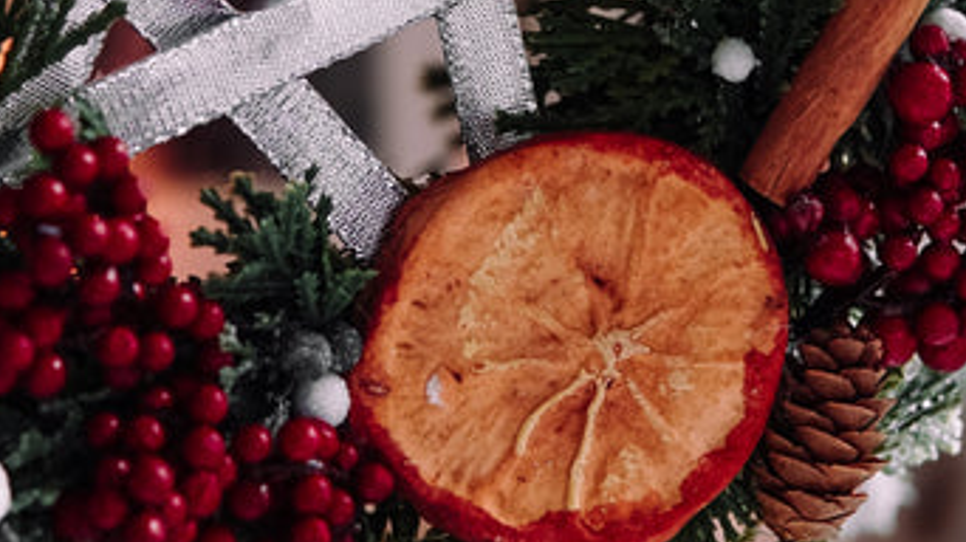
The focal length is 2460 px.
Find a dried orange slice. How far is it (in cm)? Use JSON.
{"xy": [574, 348], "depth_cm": 36.0}
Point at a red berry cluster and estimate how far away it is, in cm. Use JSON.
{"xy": [947, 221], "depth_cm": 36.8}
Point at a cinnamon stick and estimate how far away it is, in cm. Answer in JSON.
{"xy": [845, 63], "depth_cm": 36.9}
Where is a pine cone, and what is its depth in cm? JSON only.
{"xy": [823, 436], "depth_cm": 36.6}
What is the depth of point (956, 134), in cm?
37.6
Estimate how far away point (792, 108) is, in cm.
37.1
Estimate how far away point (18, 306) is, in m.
0.322
